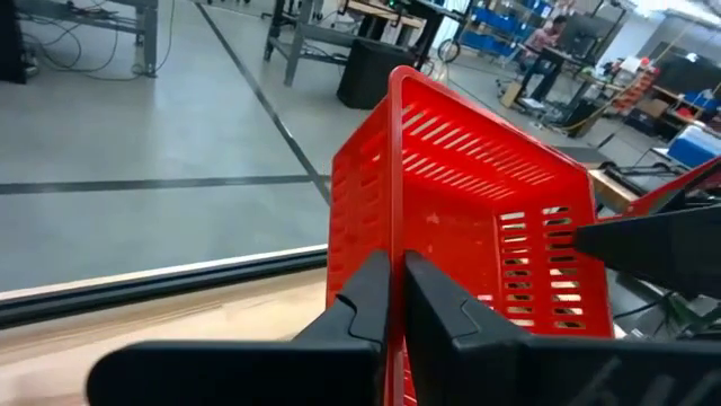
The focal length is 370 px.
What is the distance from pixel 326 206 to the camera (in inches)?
86.29

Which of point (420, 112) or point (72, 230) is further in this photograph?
point (72, 230)

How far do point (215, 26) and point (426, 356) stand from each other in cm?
465.9

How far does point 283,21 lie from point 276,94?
0.858m

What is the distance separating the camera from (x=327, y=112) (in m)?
3.301

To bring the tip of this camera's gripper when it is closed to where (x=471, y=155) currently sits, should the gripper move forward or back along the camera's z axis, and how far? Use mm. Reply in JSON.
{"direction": "forward", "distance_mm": 97}

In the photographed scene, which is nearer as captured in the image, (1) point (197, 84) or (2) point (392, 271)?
(2) point (392, 271)

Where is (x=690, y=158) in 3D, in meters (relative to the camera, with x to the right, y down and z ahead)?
(1.293, -0.187, 1.424)

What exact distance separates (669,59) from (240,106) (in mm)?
5293

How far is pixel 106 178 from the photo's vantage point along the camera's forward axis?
5.805 ft

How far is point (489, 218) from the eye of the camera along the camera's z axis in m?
0.250

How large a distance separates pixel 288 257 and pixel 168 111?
2.362 meters

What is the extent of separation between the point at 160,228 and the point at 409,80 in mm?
1771

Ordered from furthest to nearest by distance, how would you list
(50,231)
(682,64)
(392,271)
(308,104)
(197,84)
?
(682,64) → (308,104) → (197,84) → (50,231) → (392,271)

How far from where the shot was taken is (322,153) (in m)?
2.680

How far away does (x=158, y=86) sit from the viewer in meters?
2.626

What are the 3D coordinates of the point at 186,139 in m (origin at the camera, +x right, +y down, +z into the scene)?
(-1.094, -0.413, 2.254)

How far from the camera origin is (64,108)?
207.2 cm

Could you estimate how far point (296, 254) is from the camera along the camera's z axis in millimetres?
524

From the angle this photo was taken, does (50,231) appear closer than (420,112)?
No

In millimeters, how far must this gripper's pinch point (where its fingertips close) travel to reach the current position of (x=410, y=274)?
22

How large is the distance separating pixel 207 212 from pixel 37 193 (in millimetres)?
692

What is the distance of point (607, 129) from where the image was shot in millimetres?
5432

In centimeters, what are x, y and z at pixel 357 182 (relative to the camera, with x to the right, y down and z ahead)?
(-0.2, -1.0, 14.8)

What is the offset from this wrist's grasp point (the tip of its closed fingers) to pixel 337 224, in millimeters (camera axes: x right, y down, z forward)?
(-21, -11, 49)

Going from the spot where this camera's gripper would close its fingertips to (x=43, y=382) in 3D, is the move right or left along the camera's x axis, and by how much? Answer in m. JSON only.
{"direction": "left", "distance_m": 0.294}

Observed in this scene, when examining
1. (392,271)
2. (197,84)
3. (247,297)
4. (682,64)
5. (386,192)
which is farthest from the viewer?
(682,64)
